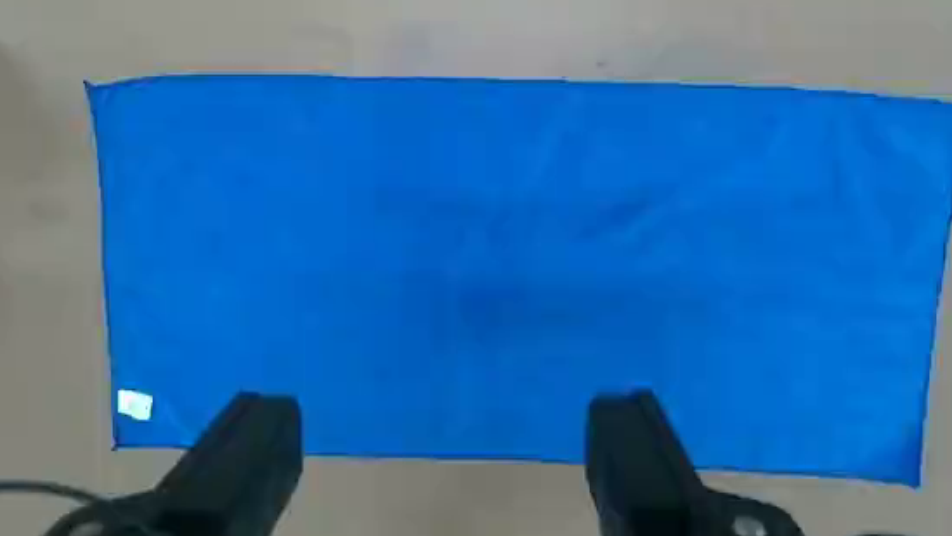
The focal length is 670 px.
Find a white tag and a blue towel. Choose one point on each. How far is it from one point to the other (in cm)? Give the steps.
White tag: at (132, 403), depth: about 61.8 cm
Blue towel: at (441, 261), depth: about 58.9 cm
Offset in the image plane: about 31.9 cm
Depth offset = 61.8 - 58.9 = 2.9 cm
Total distance = sqrt(offset in the image plane^2 + depth offset^2) = sqrt(31.9^2 + 2.9^2) = 32.0 cm
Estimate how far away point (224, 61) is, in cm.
57.5
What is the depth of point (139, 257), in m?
0.597
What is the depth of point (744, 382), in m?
0.597
